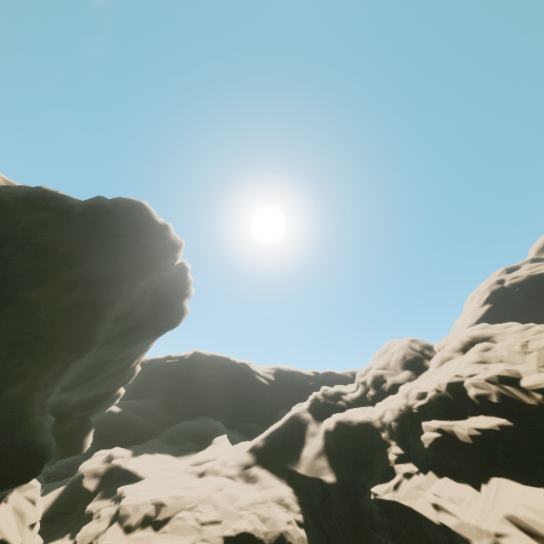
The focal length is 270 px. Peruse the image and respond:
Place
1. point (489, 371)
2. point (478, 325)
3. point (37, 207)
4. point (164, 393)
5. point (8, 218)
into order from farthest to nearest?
point (164, 393)
point (478, 325)
point (489, 371)
point (37, 207)
point (8, 218)

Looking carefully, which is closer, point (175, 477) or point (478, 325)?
point (175, 477)

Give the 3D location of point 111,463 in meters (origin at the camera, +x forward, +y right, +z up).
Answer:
(25.83, -15.21, -18.20)

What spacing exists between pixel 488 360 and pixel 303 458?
1787 cm

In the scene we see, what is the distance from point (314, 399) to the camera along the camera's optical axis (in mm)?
33688

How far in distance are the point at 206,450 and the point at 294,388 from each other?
2979cm

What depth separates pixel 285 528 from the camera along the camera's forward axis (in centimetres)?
1878

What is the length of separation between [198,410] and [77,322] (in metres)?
36.3

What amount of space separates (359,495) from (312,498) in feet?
17.0

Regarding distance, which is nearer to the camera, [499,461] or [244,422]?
[499,461]

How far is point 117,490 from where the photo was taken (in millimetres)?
21328

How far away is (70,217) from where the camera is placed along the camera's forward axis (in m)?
16.8

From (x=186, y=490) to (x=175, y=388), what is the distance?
90.6 ft

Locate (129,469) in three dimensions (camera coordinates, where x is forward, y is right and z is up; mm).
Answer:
(23859, -12489, -17335)

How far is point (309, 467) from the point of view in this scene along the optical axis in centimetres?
2417

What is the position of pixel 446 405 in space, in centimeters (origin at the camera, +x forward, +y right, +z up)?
(1836, 1179, -898)

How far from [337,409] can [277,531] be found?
48.8 feet

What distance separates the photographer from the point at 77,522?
21.0 m

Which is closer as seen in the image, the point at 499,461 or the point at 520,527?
the point at 520,527

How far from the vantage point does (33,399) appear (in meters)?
12.7

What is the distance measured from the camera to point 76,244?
15.1 meters

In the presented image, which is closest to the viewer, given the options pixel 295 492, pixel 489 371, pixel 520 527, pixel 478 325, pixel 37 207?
pixel 520 527

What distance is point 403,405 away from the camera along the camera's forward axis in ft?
70.2
